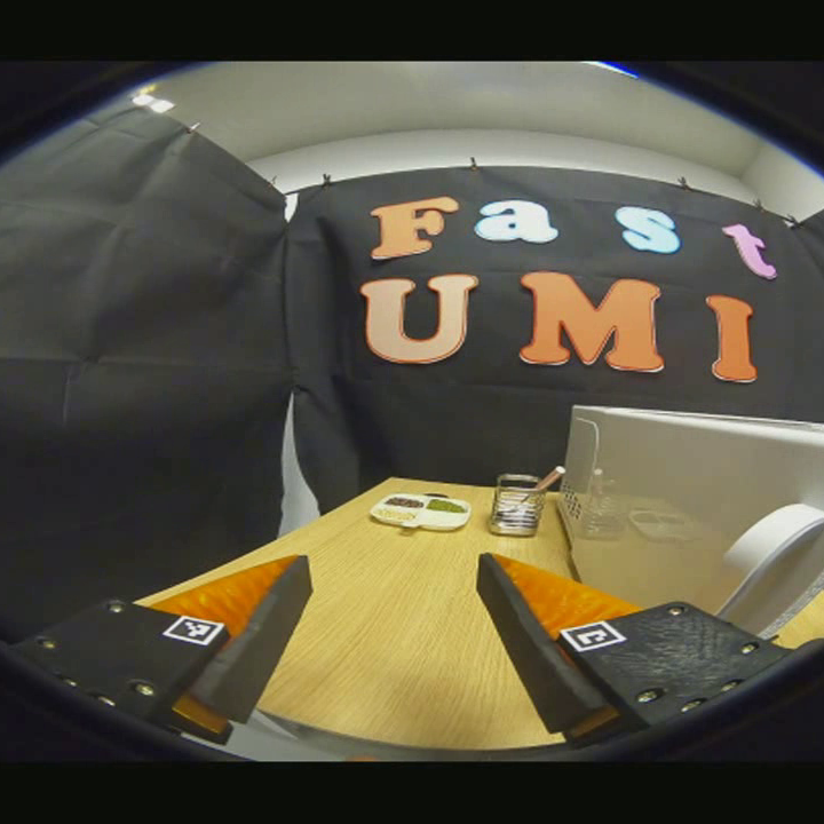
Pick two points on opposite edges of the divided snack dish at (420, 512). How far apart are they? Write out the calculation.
True span ≈ 18.5 cm
Opposite edges: (372, 507), (469, 515)
Apparent span = √((469 - 372)² + (515 - 507)²) = 97 px
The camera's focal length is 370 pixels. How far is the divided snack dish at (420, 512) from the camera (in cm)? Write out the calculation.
Depth = focal length · true span / apparent span = 370 · 18.5 / 97 = 70.6 cm
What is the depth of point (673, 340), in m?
0.724
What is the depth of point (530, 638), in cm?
8.6
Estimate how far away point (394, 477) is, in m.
1.039
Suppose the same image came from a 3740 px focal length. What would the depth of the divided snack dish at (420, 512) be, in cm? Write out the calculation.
Depth = focal length · true span / apparent span = 3740 · 18.5 / 97 = 713.3 cm
